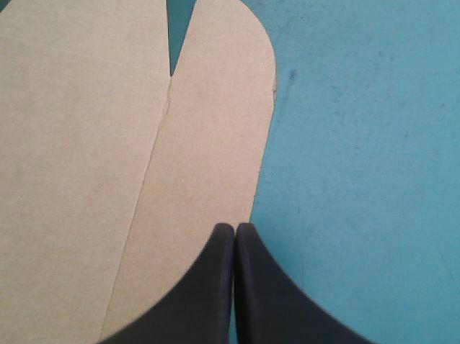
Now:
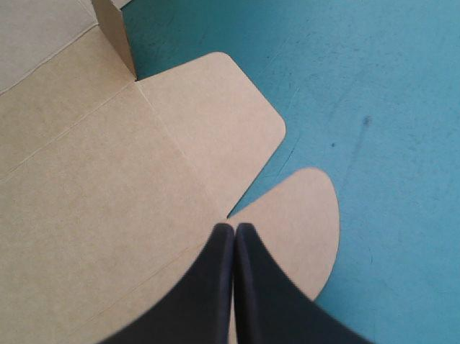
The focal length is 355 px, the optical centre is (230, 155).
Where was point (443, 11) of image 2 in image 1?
out of view
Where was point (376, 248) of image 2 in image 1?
[303, 198]
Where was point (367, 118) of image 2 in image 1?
[292, 72]
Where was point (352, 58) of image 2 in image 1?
[277, 10]
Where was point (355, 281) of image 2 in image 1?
[284, 231]
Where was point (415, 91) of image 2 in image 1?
[338, 43]
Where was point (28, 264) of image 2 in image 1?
out of view
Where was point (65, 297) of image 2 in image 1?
out of view
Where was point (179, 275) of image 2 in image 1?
[108, 241]
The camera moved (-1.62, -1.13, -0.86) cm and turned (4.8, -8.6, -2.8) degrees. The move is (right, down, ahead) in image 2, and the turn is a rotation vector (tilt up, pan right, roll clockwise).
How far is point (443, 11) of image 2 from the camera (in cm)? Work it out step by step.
Match in image 1: out of view, so can't triangulate
Depth by eye ≈ 34.7 cm
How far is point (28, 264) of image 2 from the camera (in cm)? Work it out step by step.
Match in image 1: out of view, so can't triangulate
Depth by eye ≈ 32.8 cm
